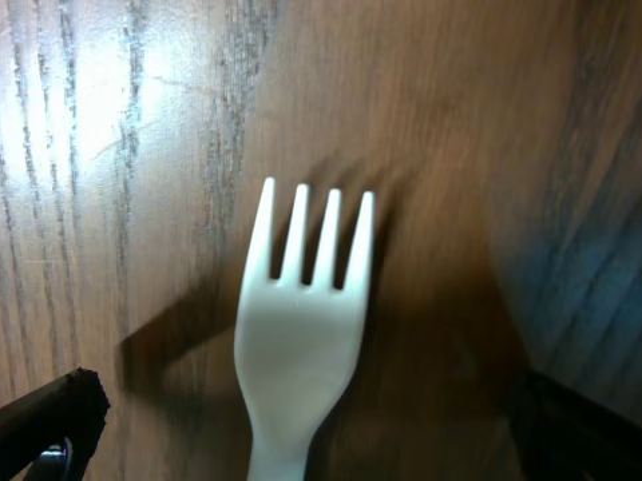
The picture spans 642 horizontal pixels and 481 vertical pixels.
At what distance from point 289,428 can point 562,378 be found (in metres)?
0.06

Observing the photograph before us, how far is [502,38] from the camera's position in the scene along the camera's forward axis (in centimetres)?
7.2

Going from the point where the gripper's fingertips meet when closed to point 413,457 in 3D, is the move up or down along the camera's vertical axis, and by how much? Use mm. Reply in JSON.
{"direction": "down", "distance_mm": 18}

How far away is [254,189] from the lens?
82 millimetres

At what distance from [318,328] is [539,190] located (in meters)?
0.05

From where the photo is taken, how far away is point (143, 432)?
0.11 m

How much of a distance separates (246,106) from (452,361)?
6.7cm

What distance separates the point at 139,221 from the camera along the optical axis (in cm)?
8.6

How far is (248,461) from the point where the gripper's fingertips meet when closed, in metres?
0.03

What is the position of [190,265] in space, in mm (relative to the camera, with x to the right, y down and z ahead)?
(-27, 5, 89)

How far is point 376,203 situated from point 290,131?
2.1 cm

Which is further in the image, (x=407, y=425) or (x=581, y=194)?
(x=407, y=425)

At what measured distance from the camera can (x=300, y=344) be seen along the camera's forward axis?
0.09m

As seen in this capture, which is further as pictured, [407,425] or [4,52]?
[407,425]

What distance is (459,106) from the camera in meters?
0.08

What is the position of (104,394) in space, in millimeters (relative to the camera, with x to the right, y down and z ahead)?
(-50, 36, 97)

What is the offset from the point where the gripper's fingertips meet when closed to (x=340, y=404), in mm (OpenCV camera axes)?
(10, 4, 5)

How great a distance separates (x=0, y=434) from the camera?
64mm

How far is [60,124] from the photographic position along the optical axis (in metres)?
0.08

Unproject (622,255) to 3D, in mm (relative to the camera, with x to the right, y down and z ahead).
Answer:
(57, 3, 84)

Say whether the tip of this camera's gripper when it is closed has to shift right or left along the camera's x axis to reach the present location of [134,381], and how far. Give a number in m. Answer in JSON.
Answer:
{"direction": "left", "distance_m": 0.039}

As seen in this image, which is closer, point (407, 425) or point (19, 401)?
point (19, 401)

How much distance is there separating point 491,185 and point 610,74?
2.5 centimetres

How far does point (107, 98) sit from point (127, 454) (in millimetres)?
88

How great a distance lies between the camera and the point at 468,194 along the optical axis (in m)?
0.08
